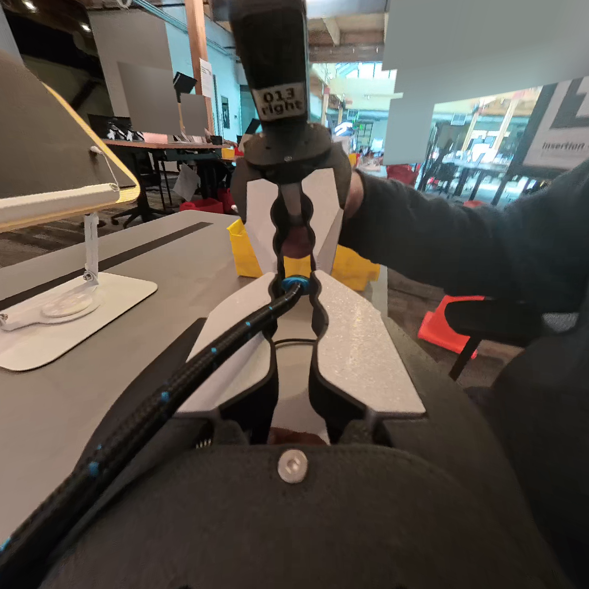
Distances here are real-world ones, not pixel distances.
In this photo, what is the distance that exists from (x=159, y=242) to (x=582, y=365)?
77.4 cm

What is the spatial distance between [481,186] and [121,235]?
5.930 m

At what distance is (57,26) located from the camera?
16.179 ft

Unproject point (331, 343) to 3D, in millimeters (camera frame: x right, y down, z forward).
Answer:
(12, 16, 82)

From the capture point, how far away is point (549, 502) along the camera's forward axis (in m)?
0.159

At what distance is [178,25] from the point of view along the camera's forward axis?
4707 millimetres

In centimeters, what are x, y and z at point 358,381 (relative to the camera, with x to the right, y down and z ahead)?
(1.8, 2.5, 7.0)

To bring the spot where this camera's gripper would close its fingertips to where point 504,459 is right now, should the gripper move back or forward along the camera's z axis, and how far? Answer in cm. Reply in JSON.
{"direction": "back", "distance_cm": 8.9}

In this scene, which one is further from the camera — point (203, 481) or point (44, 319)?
point (44, 319)

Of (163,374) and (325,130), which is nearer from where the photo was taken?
(163,374)

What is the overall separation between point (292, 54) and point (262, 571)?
0.230 meters

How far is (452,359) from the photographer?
1.325 metres

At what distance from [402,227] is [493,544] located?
288mm

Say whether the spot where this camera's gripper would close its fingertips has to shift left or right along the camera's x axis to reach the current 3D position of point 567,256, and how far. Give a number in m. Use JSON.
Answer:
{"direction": "right", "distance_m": 0.285}

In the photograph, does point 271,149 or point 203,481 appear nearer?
point 203,481

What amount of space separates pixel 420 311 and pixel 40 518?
189.5 cm

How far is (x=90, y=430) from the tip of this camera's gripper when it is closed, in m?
0.266

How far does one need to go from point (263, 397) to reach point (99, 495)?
0.125ft

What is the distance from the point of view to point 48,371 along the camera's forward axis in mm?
298

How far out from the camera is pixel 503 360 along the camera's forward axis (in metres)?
1.340

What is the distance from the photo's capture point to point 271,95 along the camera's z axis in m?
0.185

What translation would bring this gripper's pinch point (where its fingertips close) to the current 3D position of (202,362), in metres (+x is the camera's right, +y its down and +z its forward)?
(-0.028, 0.031, -0.068)

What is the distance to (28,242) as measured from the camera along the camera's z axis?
91.42 inches

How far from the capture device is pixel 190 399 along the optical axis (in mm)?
66

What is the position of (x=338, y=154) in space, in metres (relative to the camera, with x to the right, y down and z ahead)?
(0.034, -0.109, 0.193)

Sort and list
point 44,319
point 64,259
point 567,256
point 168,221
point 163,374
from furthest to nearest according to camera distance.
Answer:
point 168,221
point 64,259
point 44,319
point 567,256
point 163,374

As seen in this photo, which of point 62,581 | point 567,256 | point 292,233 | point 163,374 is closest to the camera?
point 62,581
